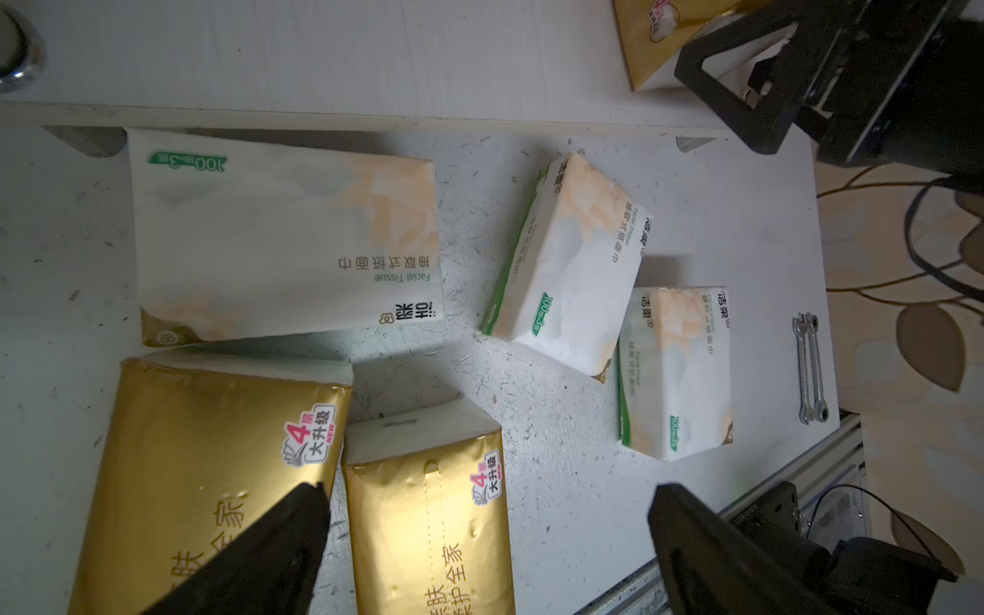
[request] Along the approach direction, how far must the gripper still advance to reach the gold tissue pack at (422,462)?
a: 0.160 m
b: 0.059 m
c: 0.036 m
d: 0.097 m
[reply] b
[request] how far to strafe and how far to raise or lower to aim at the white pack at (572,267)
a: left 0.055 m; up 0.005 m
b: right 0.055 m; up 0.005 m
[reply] b
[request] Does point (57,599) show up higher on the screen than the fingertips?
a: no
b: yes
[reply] a
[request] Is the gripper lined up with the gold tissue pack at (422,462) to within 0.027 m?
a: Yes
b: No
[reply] b
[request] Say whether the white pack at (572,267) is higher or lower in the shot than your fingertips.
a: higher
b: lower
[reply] a
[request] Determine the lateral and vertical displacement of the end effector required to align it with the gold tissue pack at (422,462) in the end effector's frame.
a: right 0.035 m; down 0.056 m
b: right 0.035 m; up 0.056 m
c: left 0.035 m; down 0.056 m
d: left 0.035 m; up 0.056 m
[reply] c
